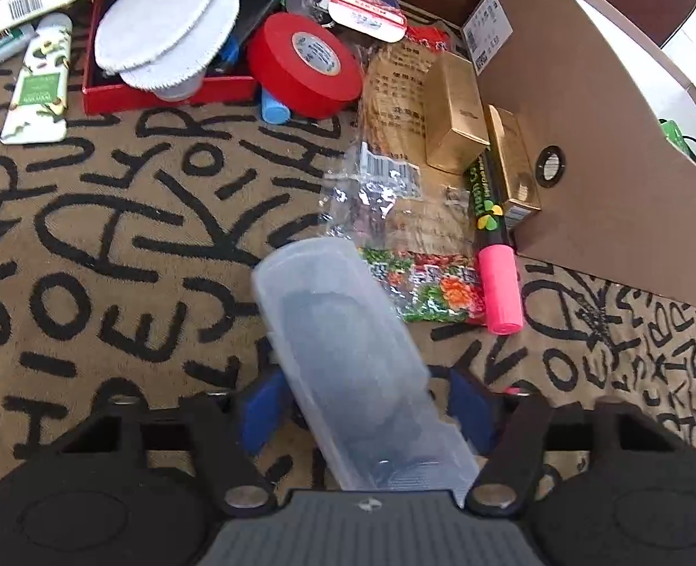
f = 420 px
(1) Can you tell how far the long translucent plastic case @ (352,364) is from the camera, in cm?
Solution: approximately 12.7 cm
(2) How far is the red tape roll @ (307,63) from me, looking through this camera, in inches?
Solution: approximately 8.1 in
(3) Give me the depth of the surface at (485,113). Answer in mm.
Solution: approximately 246 mm
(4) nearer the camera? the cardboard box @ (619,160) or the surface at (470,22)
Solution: the cardboard box @ (619,160)
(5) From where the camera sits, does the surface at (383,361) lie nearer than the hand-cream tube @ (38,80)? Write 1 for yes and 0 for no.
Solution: 1
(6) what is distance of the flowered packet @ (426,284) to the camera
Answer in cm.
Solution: approximately 18.6 cm
